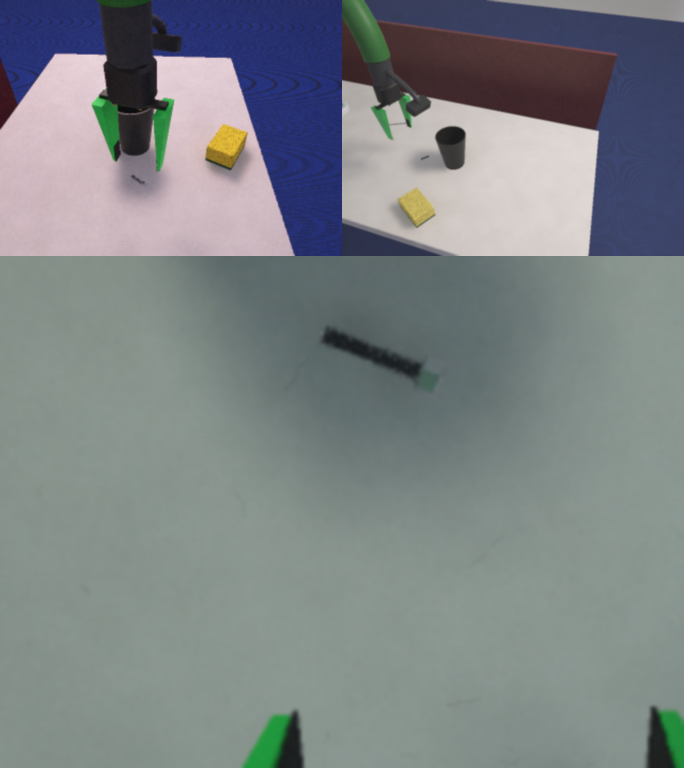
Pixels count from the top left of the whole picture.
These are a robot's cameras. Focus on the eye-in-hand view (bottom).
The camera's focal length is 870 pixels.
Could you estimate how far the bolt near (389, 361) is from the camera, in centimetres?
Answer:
approximately 23.2 cm
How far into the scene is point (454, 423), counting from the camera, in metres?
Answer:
approximately 0.243 m
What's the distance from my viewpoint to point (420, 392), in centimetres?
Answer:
approximately 23.4 cm
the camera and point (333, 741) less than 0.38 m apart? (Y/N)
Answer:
Y
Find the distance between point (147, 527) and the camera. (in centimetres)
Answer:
approximately 27.0 cm
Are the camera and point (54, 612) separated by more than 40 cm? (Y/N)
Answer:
N
